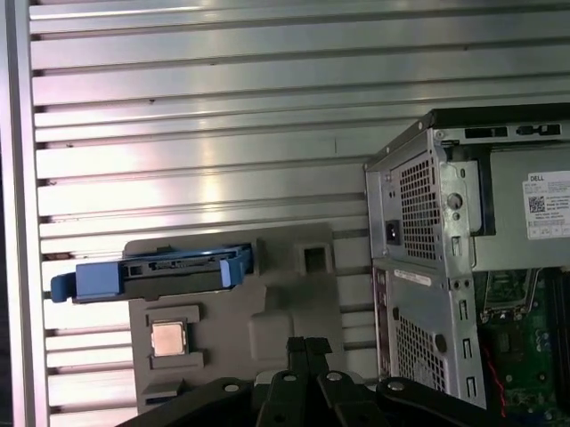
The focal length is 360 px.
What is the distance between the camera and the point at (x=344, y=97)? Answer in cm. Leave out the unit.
39

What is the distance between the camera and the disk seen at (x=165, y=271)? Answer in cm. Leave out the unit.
22

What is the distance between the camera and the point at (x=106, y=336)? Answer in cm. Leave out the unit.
37

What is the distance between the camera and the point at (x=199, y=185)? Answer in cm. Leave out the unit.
38

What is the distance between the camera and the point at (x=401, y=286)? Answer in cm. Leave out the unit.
29

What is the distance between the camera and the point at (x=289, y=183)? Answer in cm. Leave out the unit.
38

